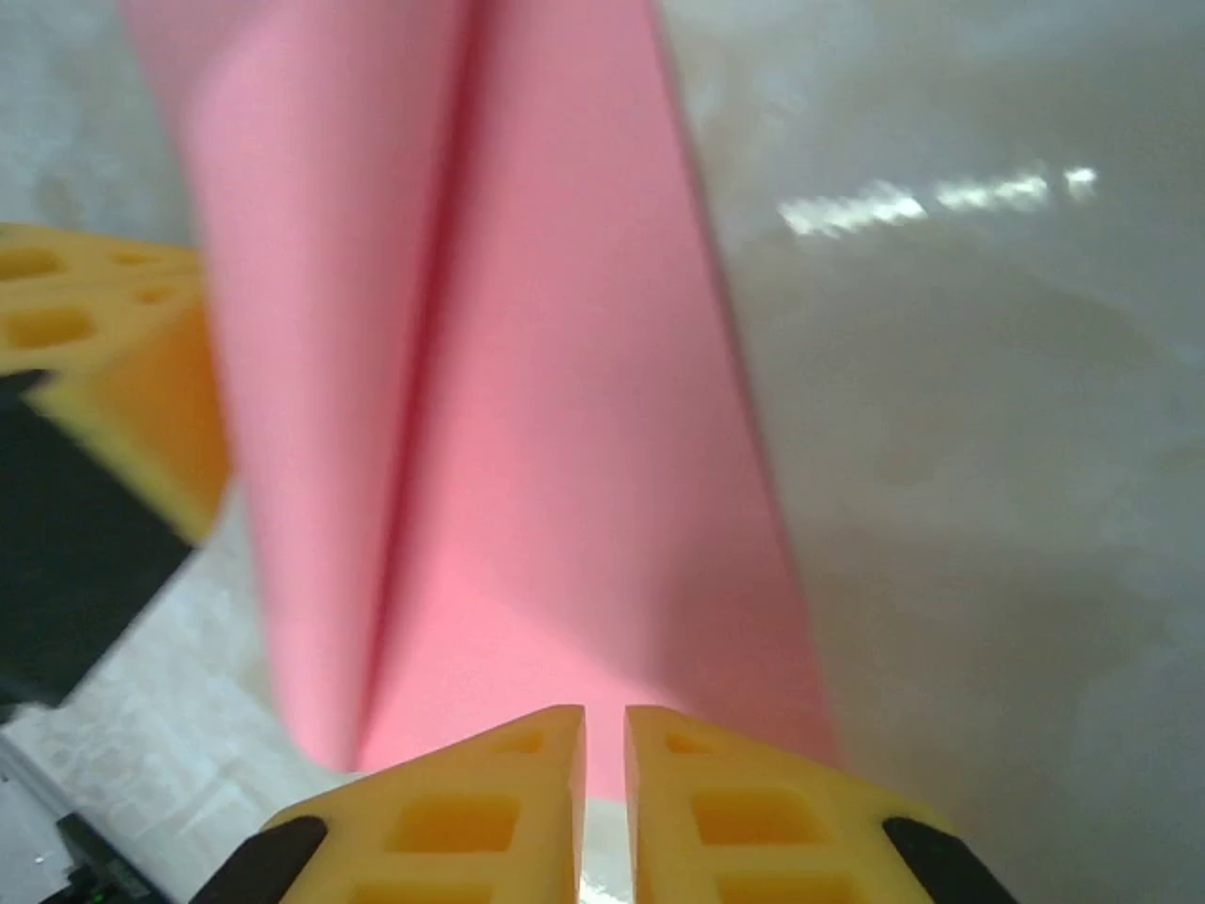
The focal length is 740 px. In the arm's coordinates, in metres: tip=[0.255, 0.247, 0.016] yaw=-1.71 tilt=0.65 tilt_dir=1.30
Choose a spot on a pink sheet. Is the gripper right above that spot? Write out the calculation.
Pink sheet: at (513, 507)
Where the gripper would land: (647, 701)
Offset right in the image ~ -0.022 m
Offset up in the image ~ 0.023 m
Image right, in the arm's axes = (cos(yaw), sin(yaw)) = (cos(-1.71), sin(-1.71)) = (-0.139, -0.990)
Image up, in the arm's axes = (-sin(yaw), cos(yaw)) = (0.990, -0.139)
Move = offset right * image right + offset up * image up = -0.022 * (-0.139, -0.990) + 0.023 * (0.990, -0.139) = (0.026, 0.019) m
Goal = tip + move = (0.255, 0.247) + (0.026, 0.019) = (0.281, 0.266) m
Length of the move = sqrt(0.026**2 + 0.019**2) = 0.032 m
Lined up (within 0.02 m)? 0.032 >= 0.02, so no
